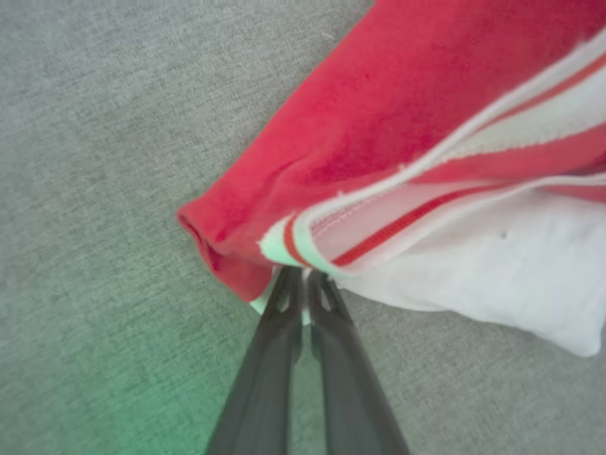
What's the distance to point (504, 314) from the camera position (cm)?
It's roughly 9 cm from the lens.
How far off is point (135, 306) from whoever took this picture (cm)?
Looks like 10 cm.
From this vantage point, how far off is point (79, 160) (cm)?
It's 10 cm away.
